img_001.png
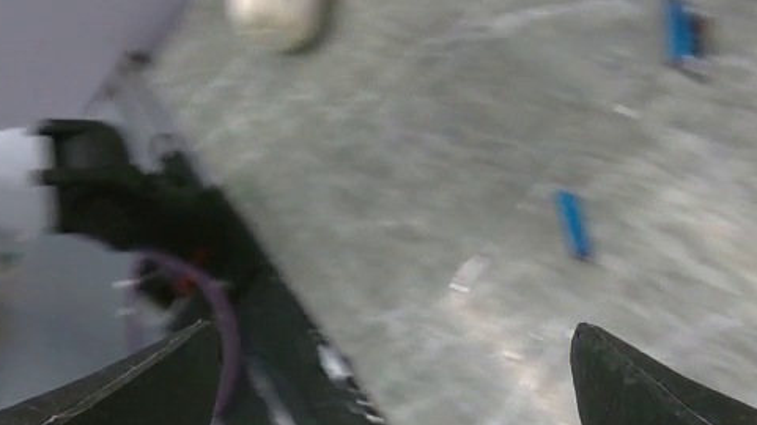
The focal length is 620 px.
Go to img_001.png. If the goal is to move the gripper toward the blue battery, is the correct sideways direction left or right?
right
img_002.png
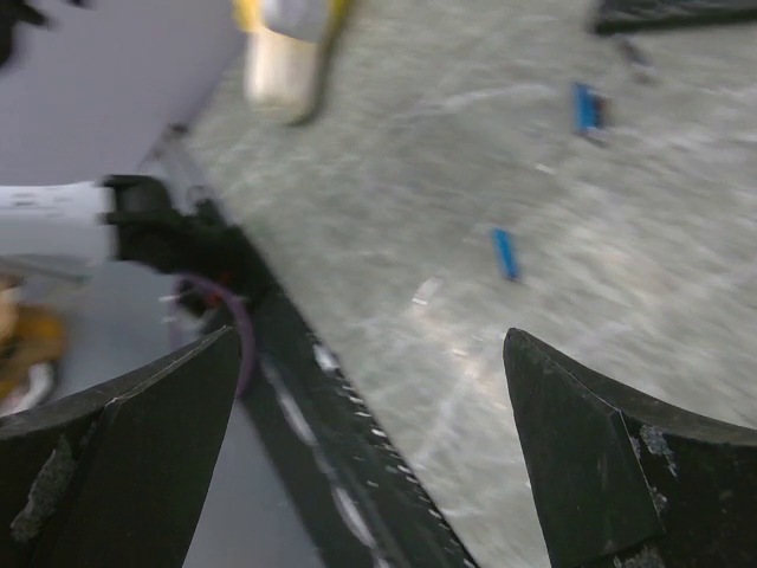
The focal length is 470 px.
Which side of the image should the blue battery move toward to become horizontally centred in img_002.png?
left
